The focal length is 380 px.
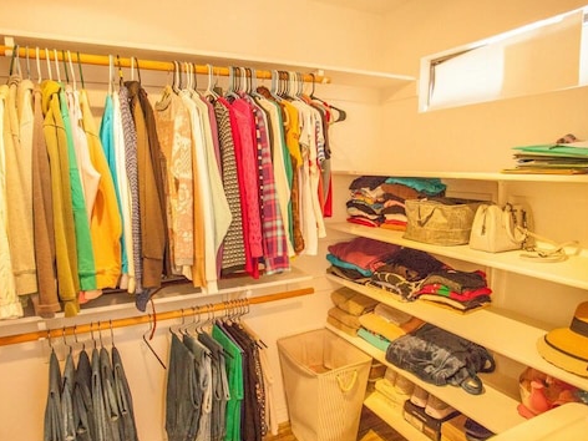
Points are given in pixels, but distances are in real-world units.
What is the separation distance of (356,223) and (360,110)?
719mm

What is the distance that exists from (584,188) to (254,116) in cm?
133

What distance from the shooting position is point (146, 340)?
1.89 m

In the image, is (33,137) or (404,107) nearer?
(33,137)

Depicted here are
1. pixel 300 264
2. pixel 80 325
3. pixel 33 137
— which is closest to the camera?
pixel 33 137

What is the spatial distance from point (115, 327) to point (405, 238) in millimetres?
1431

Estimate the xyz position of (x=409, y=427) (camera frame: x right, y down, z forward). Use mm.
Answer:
(582, 1059, 1950)

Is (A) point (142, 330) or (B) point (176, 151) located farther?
(A) point (142, 330)

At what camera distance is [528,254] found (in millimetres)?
1635

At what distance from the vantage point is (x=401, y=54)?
7.70ft

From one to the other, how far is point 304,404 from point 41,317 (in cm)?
141

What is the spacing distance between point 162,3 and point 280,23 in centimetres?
63

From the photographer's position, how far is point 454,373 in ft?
5.83

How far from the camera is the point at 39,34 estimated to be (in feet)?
4.21

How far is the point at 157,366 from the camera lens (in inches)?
76.4

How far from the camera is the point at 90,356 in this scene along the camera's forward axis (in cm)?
175

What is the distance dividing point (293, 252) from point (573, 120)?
48.5 inches

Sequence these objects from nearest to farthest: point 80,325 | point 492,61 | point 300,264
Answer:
point 80,325 < point 492,61 < point 300,264

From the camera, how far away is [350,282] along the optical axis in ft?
7.32

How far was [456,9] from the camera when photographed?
2.02 metres

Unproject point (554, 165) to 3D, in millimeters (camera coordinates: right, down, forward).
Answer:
(904, -190, 1411)

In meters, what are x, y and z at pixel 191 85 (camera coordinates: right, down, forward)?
(-0.43, -0.56, 1.58)
